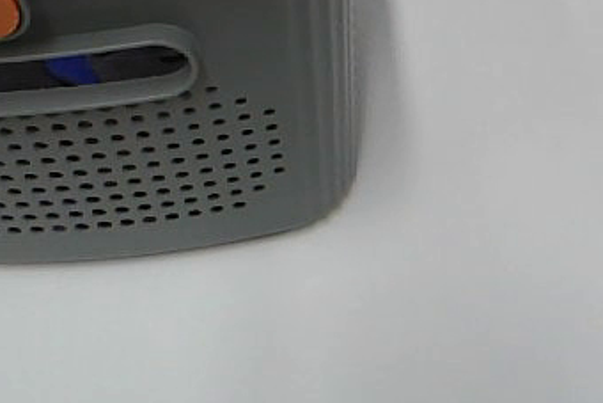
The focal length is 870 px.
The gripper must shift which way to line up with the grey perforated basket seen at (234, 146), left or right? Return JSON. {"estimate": "left"}
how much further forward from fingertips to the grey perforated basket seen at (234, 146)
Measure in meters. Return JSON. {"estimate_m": 0.234}
